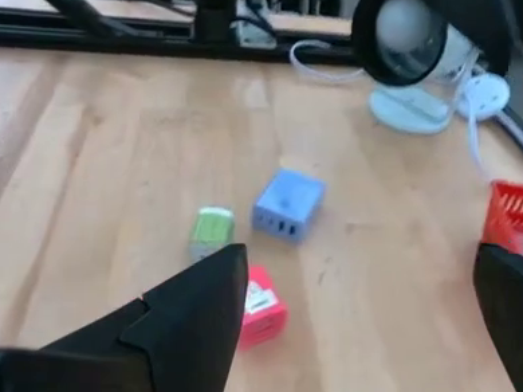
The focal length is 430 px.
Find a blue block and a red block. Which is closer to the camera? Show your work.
Blue block: at (290, 199), depth ≈ 35.4 cm
Red block: at (266, 312), depth ≈ 26.7 cm
Comparison: 26.7 < 35.4
Closer: red block
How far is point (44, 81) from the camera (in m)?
0.466
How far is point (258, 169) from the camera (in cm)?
41.4
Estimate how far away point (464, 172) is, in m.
0.464
